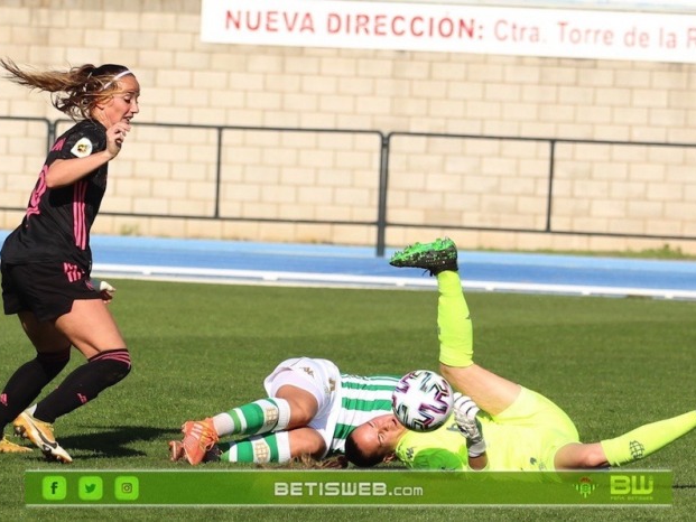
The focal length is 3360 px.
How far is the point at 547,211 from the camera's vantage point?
1900 inches

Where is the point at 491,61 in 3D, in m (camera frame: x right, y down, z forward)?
(2.10, -2.92, 49.16)

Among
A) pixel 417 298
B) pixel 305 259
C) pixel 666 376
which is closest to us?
pixel 666 376

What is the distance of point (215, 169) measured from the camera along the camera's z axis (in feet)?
161

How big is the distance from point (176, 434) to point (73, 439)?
81 cm

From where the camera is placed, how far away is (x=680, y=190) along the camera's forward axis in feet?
160

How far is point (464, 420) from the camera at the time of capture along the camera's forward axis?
14431mm

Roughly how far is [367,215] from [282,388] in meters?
33.0

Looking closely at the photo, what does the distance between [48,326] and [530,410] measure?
7.94ft

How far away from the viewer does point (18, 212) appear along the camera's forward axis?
50085 mm

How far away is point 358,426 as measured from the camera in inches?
639

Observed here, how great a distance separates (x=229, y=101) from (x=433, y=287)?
11.8 meters

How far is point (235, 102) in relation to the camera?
49.6 m

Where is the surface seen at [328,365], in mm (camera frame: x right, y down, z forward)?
(-93, 514, 16500)

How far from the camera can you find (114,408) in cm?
1954

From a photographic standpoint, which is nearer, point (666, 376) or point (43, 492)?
point (43, 492)

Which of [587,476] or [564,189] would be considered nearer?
[587,476]

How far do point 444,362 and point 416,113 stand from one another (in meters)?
33.9

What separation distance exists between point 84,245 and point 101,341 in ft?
1.53

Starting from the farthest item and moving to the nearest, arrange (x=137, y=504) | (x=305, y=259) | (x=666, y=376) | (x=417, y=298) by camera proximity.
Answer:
1. (x=305, y=259)
2. (x=417, y=298)
3. (x=666, y=376)
4. (x=137, y=504)

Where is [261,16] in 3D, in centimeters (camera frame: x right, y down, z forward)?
(-127, -360, 4940)

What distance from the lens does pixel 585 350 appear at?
27363 millimetres

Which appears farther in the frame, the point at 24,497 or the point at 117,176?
the point at 117,176
